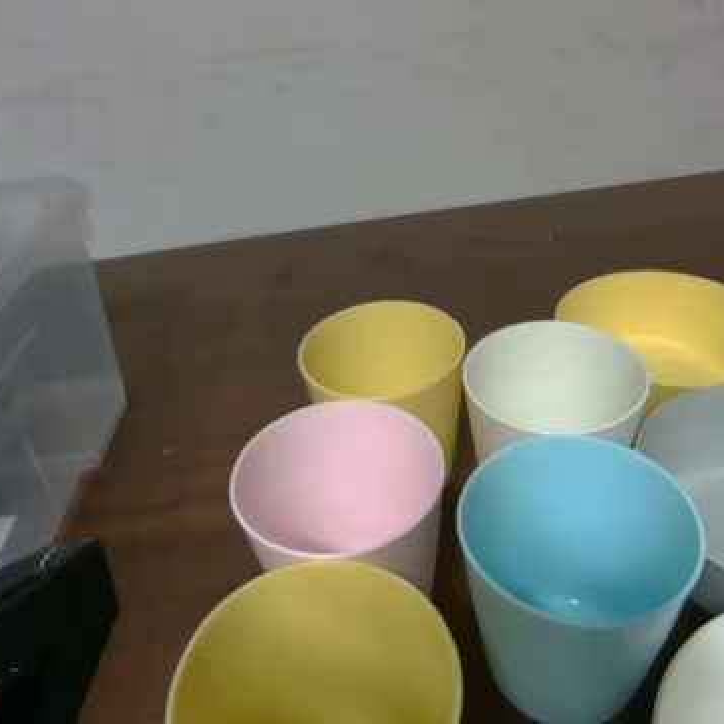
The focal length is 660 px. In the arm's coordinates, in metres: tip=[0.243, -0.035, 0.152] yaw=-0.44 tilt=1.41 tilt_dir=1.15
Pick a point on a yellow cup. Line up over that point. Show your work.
Yellow cup: at (324, 646)
Going straight down, the gripper lands: below the picture
Error right in the picture ≈ -0.042 m
Error up in the picture ≈ 0.064 m
Picture right, in the arm's axes = (cos(yaw), sin(yaw)) = (cos(-0.44), sin(-0.44)) = (0.905, -0.426)
Picture up, in the arm's axes = (-sin(yaw), cos(yaw)) = (0.426, 0.905)
Move = error right · picture right + error up · picture up = -0.042 · (0.905, -0.426) + 0.064 · (0.426, 0.905) = (-0.011, 0.076) m
Goal = tip + move = (0.243, -0.035) + (-0.011, 0.076) = (0.232, 0.041) m
Length of the move = √((-0.011)² + 0.076²) = 0.077 m
Lined up before the move (within 0.02 m)? 0.077 ≥ 0.02, so no
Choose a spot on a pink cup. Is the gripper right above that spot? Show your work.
Pink cup: at (342, 469)
Going straight down, the gripper lands: below the picture
Error right in the picture ≈ -0.043 m
Error up in the picture ≈ 0.143 m
Picture right, in the arm's axes = (cos(yaw), sin(yaw)) = (cos(-0.44), sin(-0.44)) = (0.905, -0.426)
Picture up, in the arm's axes = (-sin(yaw), cos(yaw)) = (0.426, 0.905)
Move = error right · picture right + error up · picture up = -0.043 · (0.905, -0.426) + 0.143 · (0.426, 0.905) = (0.022, 0.148) m
Goal = tip + move = (0.243, -0.035) + (0.022, 0.148) = (0.265, 0.113) m
Length of the move = √(0.022² + 0.148²) = 0.150 m
Lined up (within 0.02 m)? 0.150 ≥ 0.02, so no
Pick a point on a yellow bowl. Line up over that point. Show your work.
Yellow bowl: at (383, 352)
Going straight down, the gripper lands: below the picture
Error right in the picture ≈ -0.028 m
Error up in the picture ≈ 0.220 m
Picture right, in the arm's axes = (cos(yaw), sin(yaw)) = (cos(-0.44), sin(-0.44)) = (0.905, -0.426)
Picture up, in the arm's axes = (-sin(yaw), cos(yaw)) = (0.426, 0.905)
Move = error right · picture right + error up · picture up = -0.028 · (0.905, -0.426) + 0.220 · (0.426, 0.905) = (0.068, 0.211) m
Goal = tip + move = (0.243, -0.035) + (0.068, 0.211) = (0.311, 0.176) m
Length of the move = √(0.068² + 0.211²) = 0.222 m
Lined up before the move (within 0.02 m)? 0.222 ≥ 0.02, so no
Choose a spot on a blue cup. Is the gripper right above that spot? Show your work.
Blue cup: at (578, 523)
Going straight down, the gripper lands: below the picture
Error right in the picture ≈ 0.050 m
Error up in the picture ≈ 0.115 m
Picture right, in the arm's axes = (cos(yaw), sin(yaw)) = (cos(-0.44), sin(-0.44)) = (0.905, -0.426)
Picture up, in the arm's axes = (-sin(yaw), cos(yaw)) = (0.426, 0.905)
Move = error right · picture right + error up · picture up = 0.050 · (0.905, -0.426) + 0.115 · (0.426, 0.905) = (0.094, 0.083) m
Goal = tip + move = (0.243, -0.035) + (0.094, 0.083) = (0.337, 0.048) m
Length of the move = √(0.094² + 0.083²) = 0.125 m
Lined up (within 0.02 m)? 0.125 ≥ 0.02, so no
